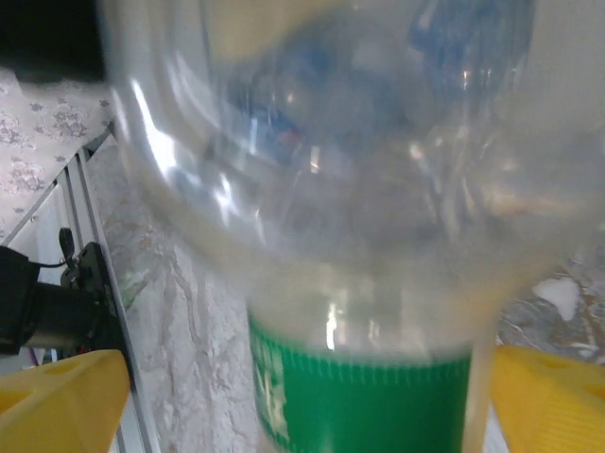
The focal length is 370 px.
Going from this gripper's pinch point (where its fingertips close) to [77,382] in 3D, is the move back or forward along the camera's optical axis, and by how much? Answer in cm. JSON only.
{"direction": "back", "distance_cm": 1.8}

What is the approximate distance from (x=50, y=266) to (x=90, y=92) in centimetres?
26.2

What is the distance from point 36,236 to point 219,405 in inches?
18.16

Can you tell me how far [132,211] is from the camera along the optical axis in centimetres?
43.4

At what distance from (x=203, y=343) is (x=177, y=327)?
38mm

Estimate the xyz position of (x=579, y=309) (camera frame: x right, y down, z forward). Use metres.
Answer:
(0.138, 0.041, 0.183)

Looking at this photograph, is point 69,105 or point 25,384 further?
point 69,105

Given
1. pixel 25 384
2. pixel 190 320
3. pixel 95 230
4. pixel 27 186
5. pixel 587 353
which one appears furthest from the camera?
pixel 27 186

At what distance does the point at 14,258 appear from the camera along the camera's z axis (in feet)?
1.064

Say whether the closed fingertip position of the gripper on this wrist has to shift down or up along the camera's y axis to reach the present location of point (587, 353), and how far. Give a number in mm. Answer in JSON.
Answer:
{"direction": "down", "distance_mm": 25}

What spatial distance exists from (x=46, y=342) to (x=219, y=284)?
185 millimetres

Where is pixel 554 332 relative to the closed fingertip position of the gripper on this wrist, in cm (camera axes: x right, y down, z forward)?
(12.6, 1.8, 9.1)

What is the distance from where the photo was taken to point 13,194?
573 mm

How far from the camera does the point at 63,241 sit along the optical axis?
432 millimetres

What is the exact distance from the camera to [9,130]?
0.516 meters

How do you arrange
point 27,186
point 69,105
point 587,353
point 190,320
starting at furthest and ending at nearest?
point 27,186, point 69,105, point 190,320, point 587,353

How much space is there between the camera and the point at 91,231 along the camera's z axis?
474mm

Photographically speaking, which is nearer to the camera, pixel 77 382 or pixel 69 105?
pixel 77 382

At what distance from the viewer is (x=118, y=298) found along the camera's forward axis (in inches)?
15.53

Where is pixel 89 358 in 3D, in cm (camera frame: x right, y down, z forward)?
(-5.0, 3.0, 8.4)

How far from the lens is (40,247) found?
538 millimetres

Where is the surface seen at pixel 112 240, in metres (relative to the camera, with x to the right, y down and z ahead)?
(-0.228, 0.016, 0.438)

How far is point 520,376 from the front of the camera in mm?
80

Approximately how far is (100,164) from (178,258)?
0.855 ft

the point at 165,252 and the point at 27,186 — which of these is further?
the point at 27,186

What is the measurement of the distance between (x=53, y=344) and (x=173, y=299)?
13.1 cm

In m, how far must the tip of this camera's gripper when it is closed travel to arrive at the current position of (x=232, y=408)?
0.210
